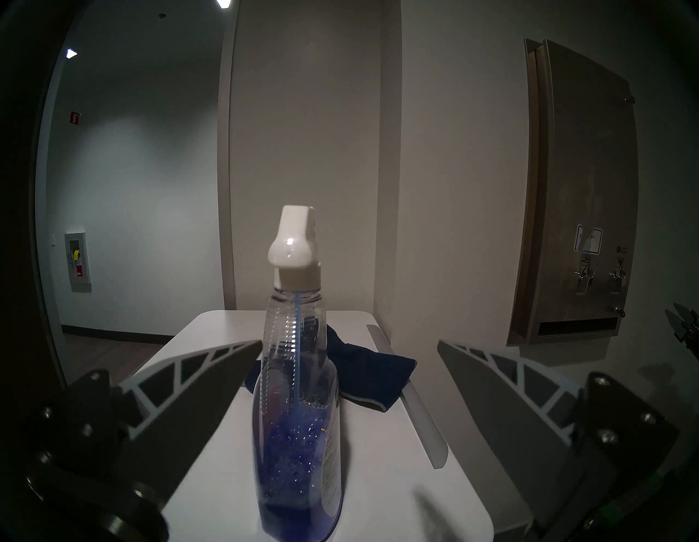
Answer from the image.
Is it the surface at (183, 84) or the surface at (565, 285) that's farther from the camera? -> The surface at (183, 84), by depth.
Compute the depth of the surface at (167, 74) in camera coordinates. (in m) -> 1.94 metres or so.
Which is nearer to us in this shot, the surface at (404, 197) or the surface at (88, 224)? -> The nearer one is the surface at (404, 197).
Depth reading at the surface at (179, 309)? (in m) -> Its depth is about 2.44 metres.
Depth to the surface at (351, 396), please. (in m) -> Looks like 0.38 metres.
